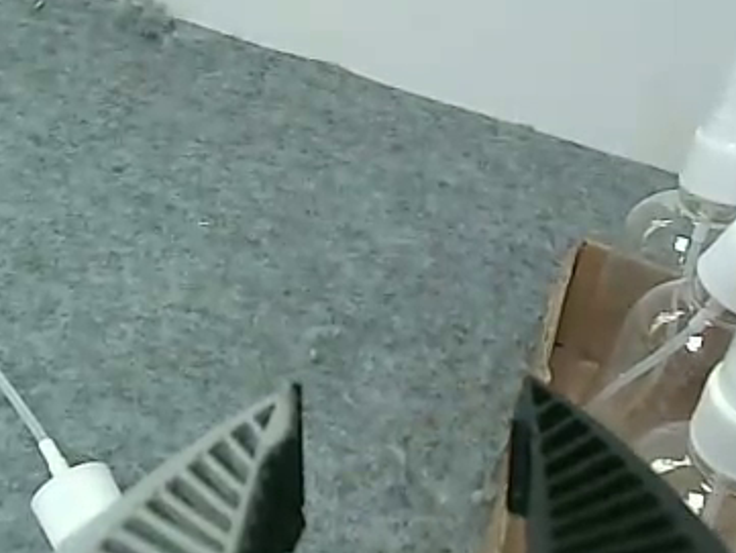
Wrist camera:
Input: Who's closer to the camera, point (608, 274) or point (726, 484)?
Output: Point (726, 484).
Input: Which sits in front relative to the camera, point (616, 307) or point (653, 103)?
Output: Point (616, 307).
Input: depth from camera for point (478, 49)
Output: 45.6 centimeters.
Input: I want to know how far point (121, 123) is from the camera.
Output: 41.0 centimeters.
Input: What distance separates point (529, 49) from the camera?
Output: 45.0 centimeters.
